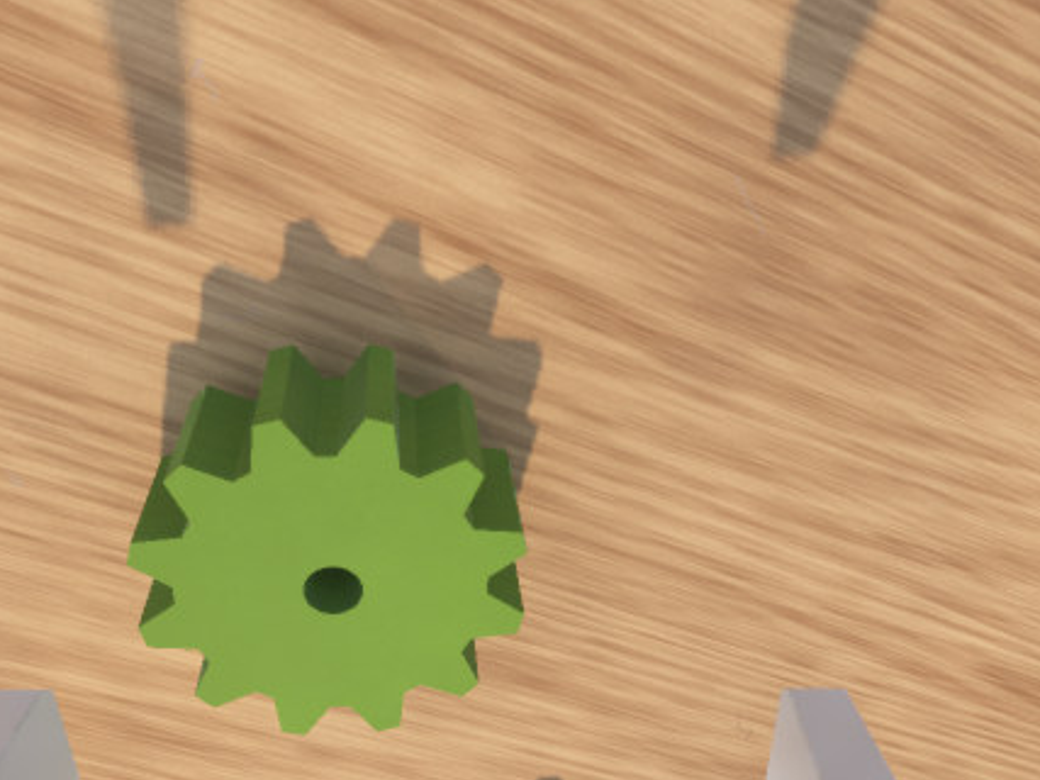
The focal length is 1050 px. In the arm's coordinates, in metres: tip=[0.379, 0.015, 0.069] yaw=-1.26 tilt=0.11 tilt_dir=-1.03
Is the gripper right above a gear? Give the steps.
Gear: at (325, 515)
Spot straight below the gripper: (413, 540)
Offset right in the picture ≈ -0.011 m
Offset up in the picture ≈ 0.005 m
Picture right, in the arm's axes = (cos(yaw), sin(yaw)) = (cos(-1.26), sin(-1.26)) = (0.306, -0.952)
Picture up, in the arm's axes = (-sin(yaw), cos(yaw)) = (0.952, 0.306)
Move = offset right × picture right + offset up × picture up = -0.011 × (0.306, -0.952) + 0.005 × (0.952, 0.306) = (0.001, 0.012) m
Goal = tip + move = (0.379, 0.015) + (0.001, 0.012) = (0.380, 0.027) m
Length of the move = √(0.001² + 0.012²) = 0.012 m
Lined up (within 0.02 m)? 0.012 < 0.02, so yes
